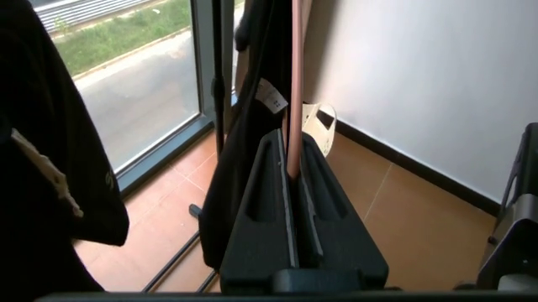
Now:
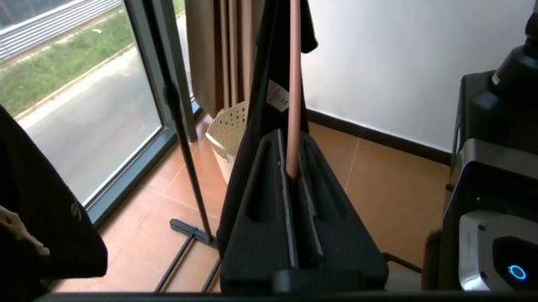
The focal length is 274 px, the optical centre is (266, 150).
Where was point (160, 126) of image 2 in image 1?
[197, 112]
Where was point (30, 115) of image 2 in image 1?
[82, 79]
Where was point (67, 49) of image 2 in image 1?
[126, 24]
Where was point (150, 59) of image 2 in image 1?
[201, 46]
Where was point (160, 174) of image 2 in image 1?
[189, 158]
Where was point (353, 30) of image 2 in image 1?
[410, 52]
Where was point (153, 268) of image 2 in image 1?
[165, 247]
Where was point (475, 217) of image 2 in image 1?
[518, 281]
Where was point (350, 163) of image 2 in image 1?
[378, 186]
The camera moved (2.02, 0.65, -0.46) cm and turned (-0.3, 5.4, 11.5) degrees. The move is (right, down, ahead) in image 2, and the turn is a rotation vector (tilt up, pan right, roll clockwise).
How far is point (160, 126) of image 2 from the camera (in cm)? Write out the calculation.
Same point in image 1: (197, 112)
Lens distortion: small
Without the rotation = (197, 112) rotated by (0.3, -5.4, -11.5) degrees = (162, 127)
Disparity in x = 162 - 160 = 2 px, too small to triangulate
Depth ≈ 154.5 cm
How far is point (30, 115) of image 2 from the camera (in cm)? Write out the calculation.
Same point in image 1: (82, 79)
Lens distortion: small
Without the rotation = (82, 79) rotated by (0.3, -5.4, -11.5) degrees = (30, 116)
Disparity in y = 116 - 115 = 1 px, too small to triangulate
Depth ≈ 91.3 cm
